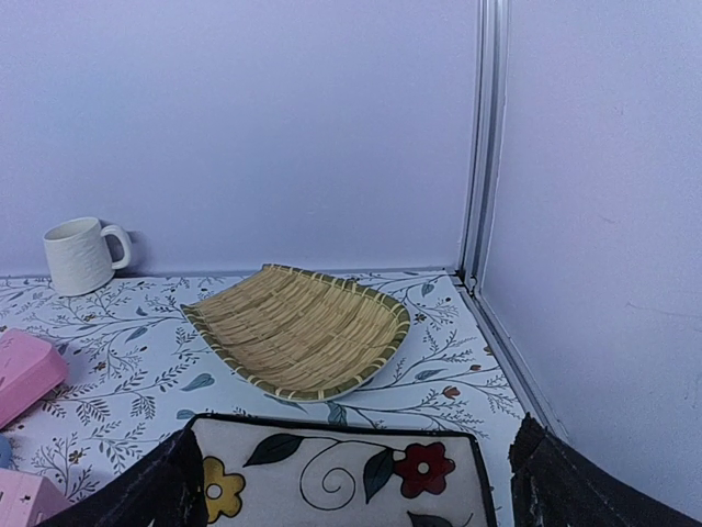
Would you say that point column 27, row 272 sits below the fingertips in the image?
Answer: nope
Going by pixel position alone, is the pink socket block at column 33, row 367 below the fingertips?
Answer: nope
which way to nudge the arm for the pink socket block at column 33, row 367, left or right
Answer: left
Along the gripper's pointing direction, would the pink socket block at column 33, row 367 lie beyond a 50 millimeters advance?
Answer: yep
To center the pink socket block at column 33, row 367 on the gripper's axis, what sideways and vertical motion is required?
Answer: left 277 millimeters; down 94 millimeters
